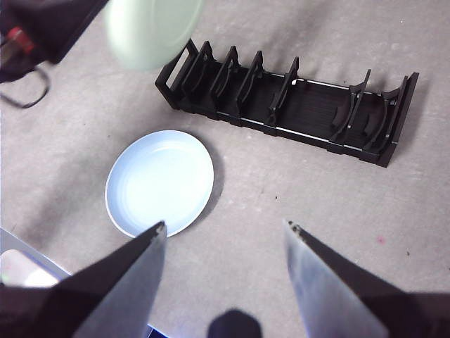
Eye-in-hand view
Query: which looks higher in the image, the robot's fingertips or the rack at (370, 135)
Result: the rack at (370, 135)
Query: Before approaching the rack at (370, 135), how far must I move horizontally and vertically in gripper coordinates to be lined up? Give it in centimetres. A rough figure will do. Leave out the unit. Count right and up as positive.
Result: 22, -6
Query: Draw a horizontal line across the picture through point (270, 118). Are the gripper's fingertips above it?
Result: no
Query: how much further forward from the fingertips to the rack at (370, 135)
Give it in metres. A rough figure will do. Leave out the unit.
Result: 0.36
